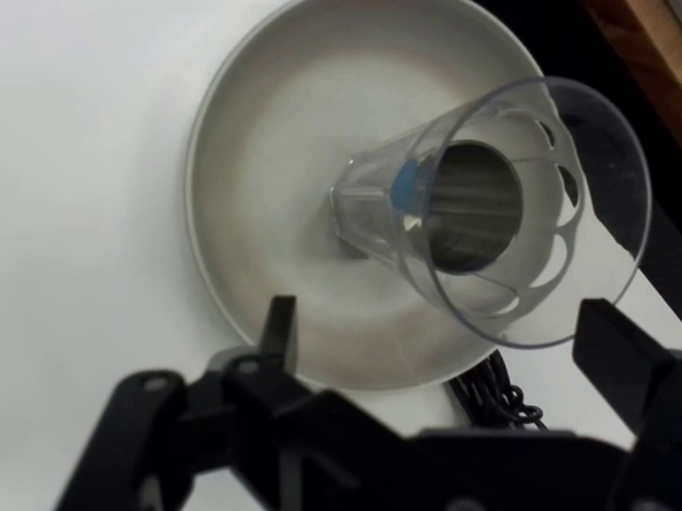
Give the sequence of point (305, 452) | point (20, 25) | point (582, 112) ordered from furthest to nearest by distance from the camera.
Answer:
point (20, 25) > point (582, 112) > point (305, 452)

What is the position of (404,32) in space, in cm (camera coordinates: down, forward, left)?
(-12.7, 29.8, -3.6)

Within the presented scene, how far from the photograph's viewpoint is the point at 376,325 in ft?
1.058

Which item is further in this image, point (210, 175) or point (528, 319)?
point (210, 175)

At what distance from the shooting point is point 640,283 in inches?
15.58

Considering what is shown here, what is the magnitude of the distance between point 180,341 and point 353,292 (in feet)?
0.348

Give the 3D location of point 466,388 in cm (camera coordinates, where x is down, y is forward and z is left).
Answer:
(9.0, 34.9, -8.4)

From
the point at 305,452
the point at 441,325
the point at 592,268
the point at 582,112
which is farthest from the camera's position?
the point at 441,325

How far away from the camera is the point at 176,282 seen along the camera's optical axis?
29.7cm

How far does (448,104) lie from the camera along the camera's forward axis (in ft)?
1.066

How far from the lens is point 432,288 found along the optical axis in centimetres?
17.6

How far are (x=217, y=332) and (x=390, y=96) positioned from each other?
17.5 cm

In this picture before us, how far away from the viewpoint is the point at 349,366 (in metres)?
0.305

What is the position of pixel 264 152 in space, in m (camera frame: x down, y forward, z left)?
(-0.059, 0.295, 0.043)

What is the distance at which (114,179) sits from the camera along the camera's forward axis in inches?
11.12

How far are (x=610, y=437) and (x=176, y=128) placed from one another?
1.267ft

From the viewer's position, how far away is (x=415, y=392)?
35.3cm

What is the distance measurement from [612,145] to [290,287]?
0.182 m

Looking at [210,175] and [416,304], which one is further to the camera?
[416,304]

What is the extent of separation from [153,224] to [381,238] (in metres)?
0.140

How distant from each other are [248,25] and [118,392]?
0.246 metres

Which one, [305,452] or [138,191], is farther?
[138,191]

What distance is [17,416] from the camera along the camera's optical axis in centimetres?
28.3
